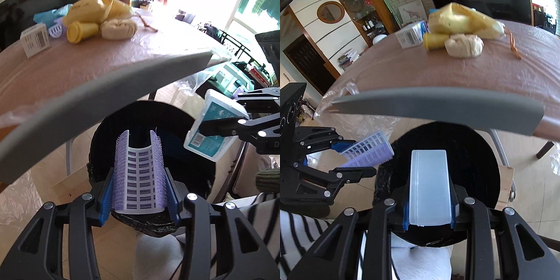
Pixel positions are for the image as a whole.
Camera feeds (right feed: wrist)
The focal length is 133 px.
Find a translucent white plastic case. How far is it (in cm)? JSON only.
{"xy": [428, 185], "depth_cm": 8.7}
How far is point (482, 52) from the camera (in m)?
0.16
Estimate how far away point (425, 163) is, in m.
0.10
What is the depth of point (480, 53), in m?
0.16
